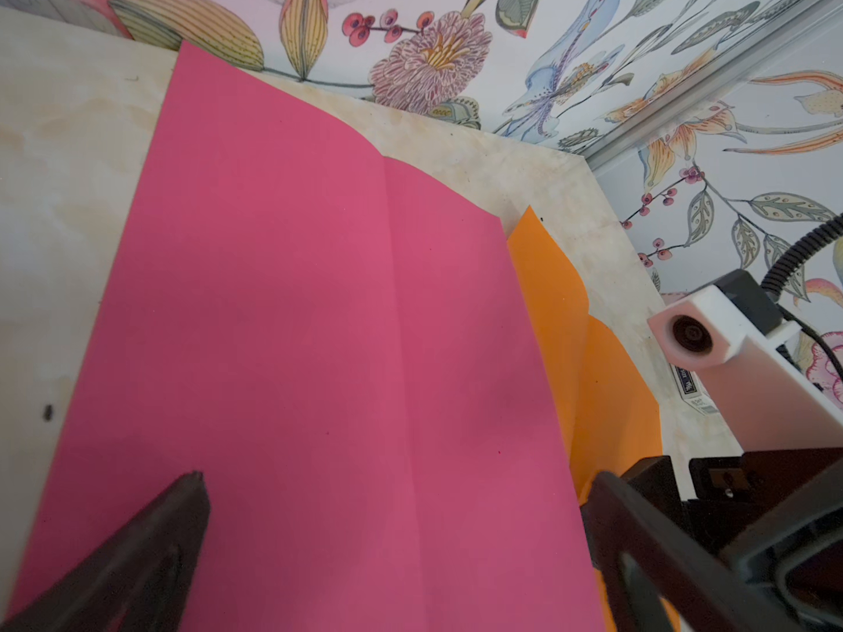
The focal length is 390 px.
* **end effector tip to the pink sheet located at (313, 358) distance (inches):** 2.2
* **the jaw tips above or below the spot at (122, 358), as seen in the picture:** below
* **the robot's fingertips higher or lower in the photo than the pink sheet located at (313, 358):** lower
